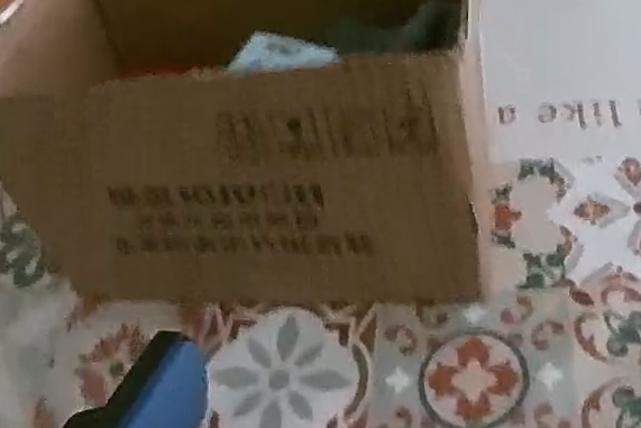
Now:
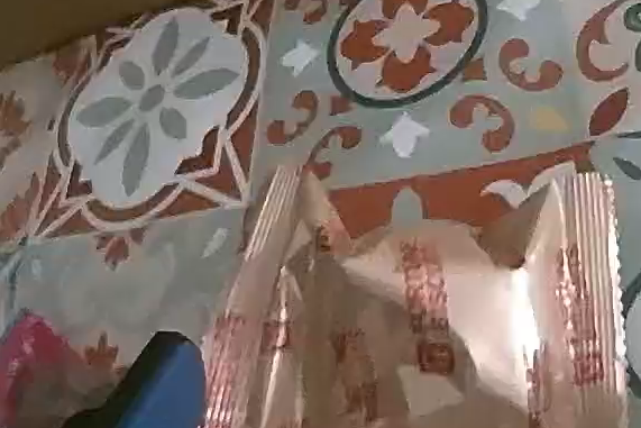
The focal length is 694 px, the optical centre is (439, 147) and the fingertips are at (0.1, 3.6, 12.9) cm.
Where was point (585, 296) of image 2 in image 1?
out of view
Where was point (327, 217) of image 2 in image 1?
out of view
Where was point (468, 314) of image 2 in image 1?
out of view
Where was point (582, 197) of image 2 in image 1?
out of view
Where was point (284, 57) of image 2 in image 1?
[387, 377]
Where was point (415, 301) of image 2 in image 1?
out of view
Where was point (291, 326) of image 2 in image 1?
out of view
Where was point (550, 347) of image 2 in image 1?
out of view
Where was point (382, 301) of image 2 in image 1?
out of view
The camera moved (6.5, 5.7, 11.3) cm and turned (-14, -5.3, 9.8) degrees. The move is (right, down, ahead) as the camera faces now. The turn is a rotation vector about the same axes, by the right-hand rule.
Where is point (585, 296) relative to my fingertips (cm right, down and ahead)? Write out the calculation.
Match in image 1: out of view, so can't triangulate
Depth ≈ 13.0 cm
Right of the camera = (x - centre x) × depth / focal length = (585 - 439) × 13.0 / 694 = 2.7 cm
Down from the camera = (y - centre y) × depth / focal length = (296 - 147) × 13.0 / 694 = 2.8 cm
From the fingertips = (right, down, depth) - fingertips = (2.7, 2.8, 13.0) - (0.1, 3.6, 12.9) = (2.6, -0.8, 0.1) cm
Between the fingers? maybe
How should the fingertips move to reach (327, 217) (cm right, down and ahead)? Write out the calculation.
Match in image 1: out of view, so can't triangulate
Depth ≈ 13.5 cm
Right of the camera = (x - centre x) × depth / focal length = (327 - 439) × 13.5 / 694 = -2.2 cm
Down from the camera = (y - centre y) × depth / focal length = (217 - 147) × 13.5 / 694 = 1.4 cm
From the fingertips = (right, down, depth) - fingertips = (-2.2, 1.4, 13.5) - (0.1, 3.6, 12.9) = (-2.3, -2.2, 0.6) cm
Between the fingers? no
